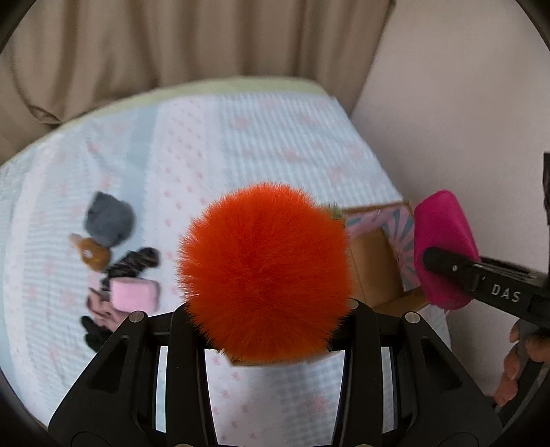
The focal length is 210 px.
camera range to point [362, 236]	39.1 cm.
farther from lens, point [430, 208] or point [419, 133]	Point [419, 133].
sensor-to-point [278, 52] distance	62.3 cm.
Euclidean distance point [419, 133] to point [278, 52]	56.5 cm.
viewer distance to point [119, 303]	25.4 cm.
point [369, 77] distance to camera	61.8 cm.
